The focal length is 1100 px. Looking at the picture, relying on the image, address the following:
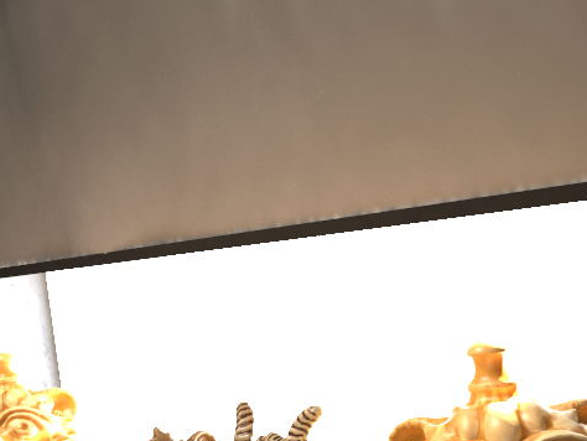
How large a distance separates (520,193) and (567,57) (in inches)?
9.6

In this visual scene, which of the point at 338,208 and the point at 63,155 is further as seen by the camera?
the point at 63,155

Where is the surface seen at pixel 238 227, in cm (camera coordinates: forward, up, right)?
(240, -1, -12)

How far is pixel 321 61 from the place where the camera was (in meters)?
2.16

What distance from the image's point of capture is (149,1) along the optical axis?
253 cm

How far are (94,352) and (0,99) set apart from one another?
1.36 metres

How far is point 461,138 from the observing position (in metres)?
1.96

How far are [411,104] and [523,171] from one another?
0.26 m

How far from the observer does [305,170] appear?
2.24 meters

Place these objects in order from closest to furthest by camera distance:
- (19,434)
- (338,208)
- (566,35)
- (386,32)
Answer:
(566,35) → (19,434) → (386,32) → (338,208)

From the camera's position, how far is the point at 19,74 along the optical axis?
9.68 feet

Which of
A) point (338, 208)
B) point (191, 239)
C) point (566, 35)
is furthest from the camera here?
point (191, 239)

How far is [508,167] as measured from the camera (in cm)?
190

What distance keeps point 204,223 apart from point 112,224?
35cm

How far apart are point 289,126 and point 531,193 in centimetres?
57

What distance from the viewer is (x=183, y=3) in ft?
8.02

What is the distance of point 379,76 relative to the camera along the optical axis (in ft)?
6.78

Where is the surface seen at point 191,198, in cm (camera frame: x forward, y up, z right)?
(250, 5, -23)

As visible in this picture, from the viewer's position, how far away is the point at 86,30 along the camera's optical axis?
2702 mm

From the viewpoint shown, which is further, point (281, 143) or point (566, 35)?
point (281, 143)

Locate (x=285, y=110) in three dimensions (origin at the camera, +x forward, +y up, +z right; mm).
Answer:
(2253, 226, -17)

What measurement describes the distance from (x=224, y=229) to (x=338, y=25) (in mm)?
564

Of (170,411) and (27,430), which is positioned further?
(170,411)
